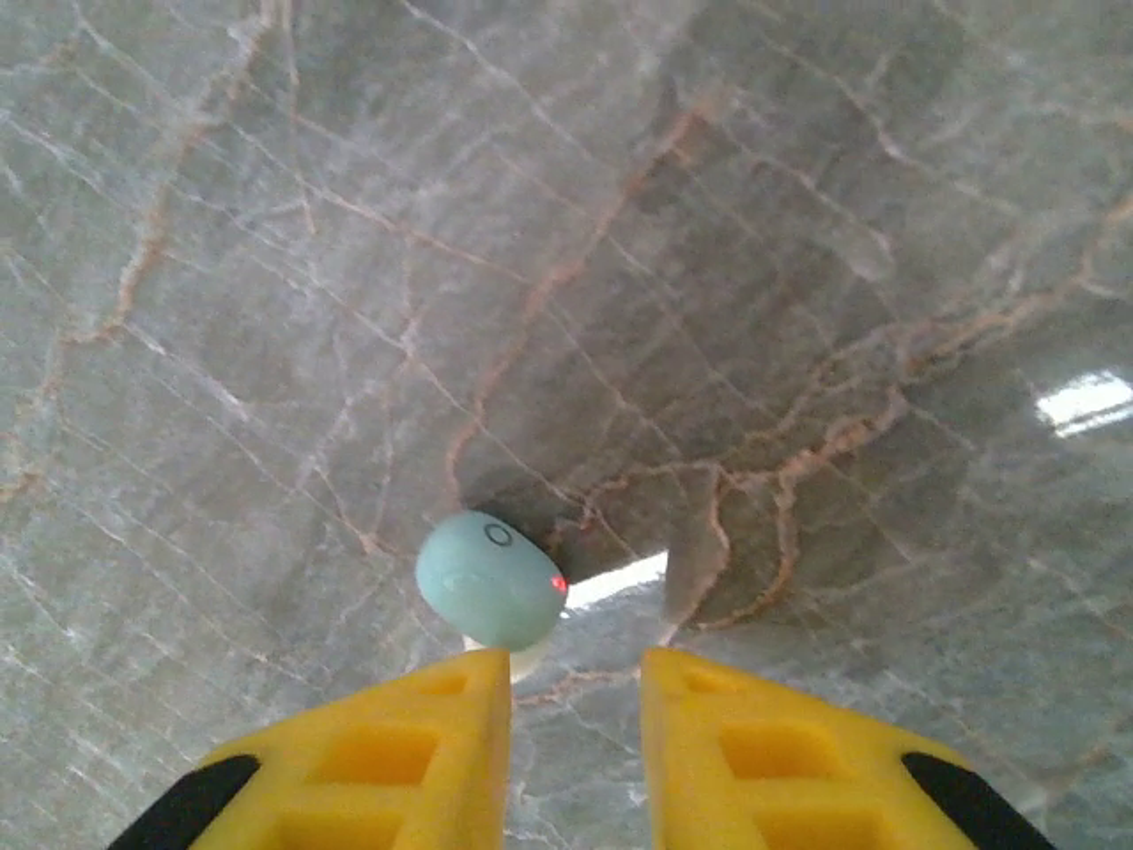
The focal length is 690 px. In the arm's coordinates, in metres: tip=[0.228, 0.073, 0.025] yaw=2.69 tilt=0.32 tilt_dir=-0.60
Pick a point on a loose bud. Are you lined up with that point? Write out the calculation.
Loose bud: at (491, 581)
Going straight down, the gripper lands at: (600, 623)
Error right in the picture ≈ -0.013 m
Error up in the picture ≈ 0.011 m
Picture right, in the arm's axes = (cos(yaw), sin(yaw)) = (cos(2.69), sin(2.69)) = (-0.900, 0.436)
Picture up, in the arm's axes = (-sin(yaw), cos(yaw)) = (-0.436, -0.900)
Move = error right × picture right + error up × picture up = -0.013 × (-0.900, 0.436) + 0.011 × (-0.436, -0.900) = (0.007, -0.016) m
Target = tip + move = (0.228, 0.073) + (0.007, -0.016) = (0.235, 0.057) m
Distance to move = √(0.007² + (-0.016)²) = 0.017 m
Lined up (within 0.02 m)? 0.017 < 0.02, so yes
